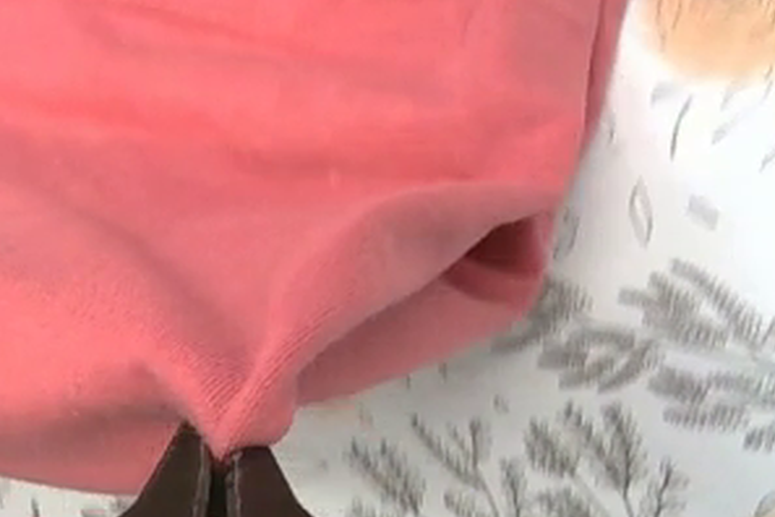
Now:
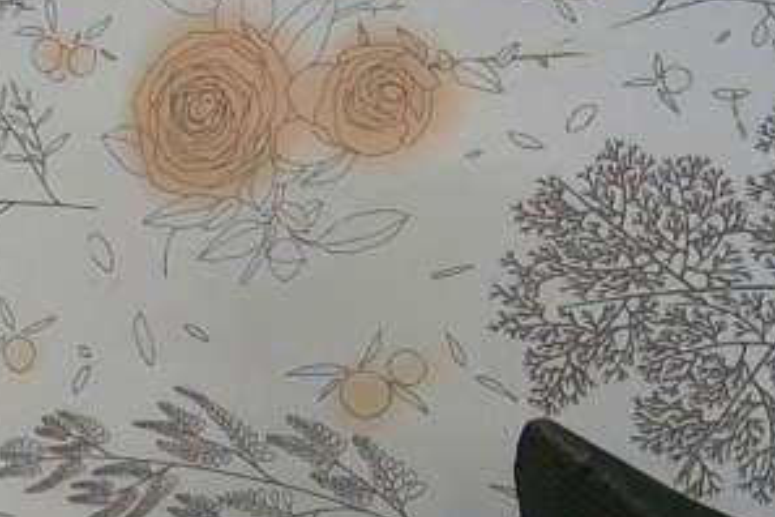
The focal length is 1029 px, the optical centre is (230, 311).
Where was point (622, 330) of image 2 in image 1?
out of view
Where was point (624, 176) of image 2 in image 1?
out of view
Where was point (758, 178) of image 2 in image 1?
out of view
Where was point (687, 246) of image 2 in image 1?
out of view
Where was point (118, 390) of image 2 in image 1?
[606, 261]
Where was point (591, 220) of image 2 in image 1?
out of view
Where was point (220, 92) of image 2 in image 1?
out of view
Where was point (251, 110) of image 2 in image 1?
out of view
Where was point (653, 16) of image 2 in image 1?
out of view
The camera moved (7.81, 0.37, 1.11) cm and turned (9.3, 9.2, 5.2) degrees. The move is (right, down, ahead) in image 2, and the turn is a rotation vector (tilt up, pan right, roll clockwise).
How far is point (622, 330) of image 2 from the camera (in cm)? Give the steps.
In image 1: out of view, so can't triangulate
Depth by eye ~ 21.0 cm
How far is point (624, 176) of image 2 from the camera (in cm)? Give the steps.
In image 1: out of view, so can't triangulate
Depth by eye ~ 21.2 cm
